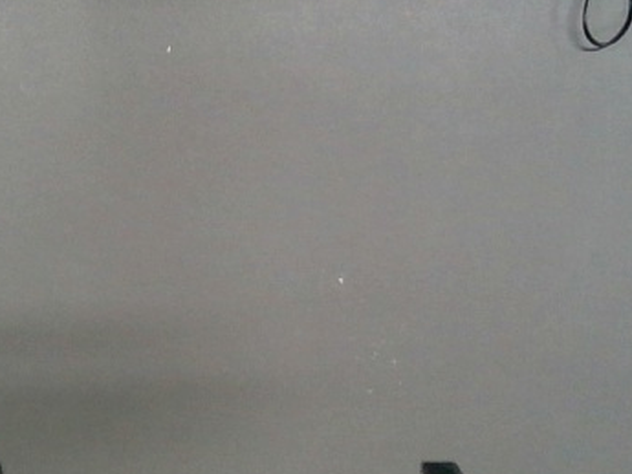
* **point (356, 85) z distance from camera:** 570mm
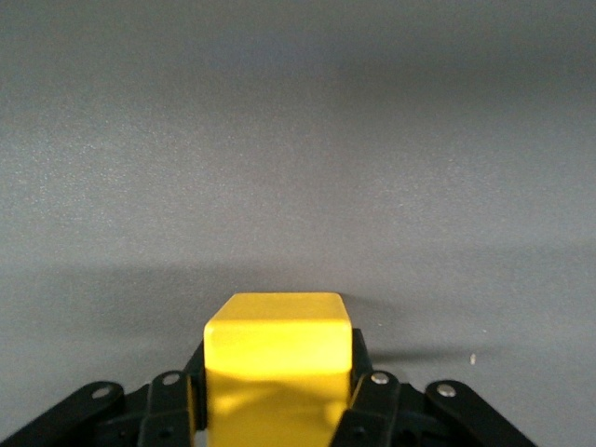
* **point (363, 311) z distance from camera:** 172mm
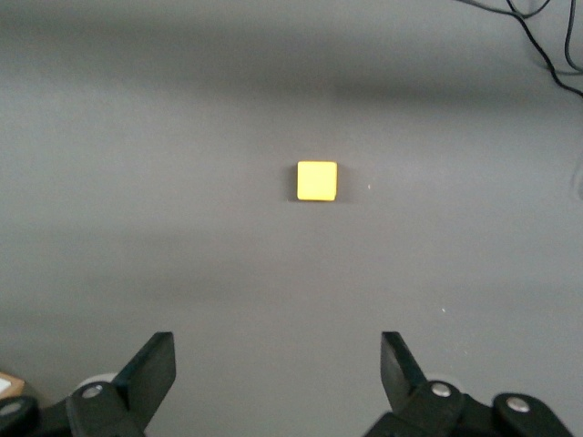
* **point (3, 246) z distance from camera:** 547mm
